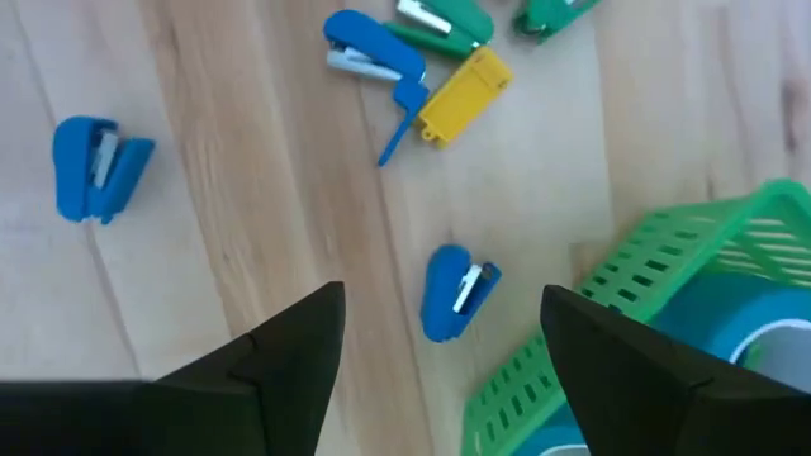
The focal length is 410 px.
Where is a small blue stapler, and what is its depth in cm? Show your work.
Pixel: (451, 294)
Edge pixels: (428, 337), (470, 258)
Apparent span = sqrt((470 - 428)**2 + (337 - 258)**2) = 89 px
Actual span ~ 3.7 cm
Distance from the camera = focal length * actual span / apparent span = 410 * 3.7 / 89 = 17.0 cm
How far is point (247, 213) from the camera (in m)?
0.17
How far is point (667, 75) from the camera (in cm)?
16.9
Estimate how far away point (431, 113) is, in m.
0.15
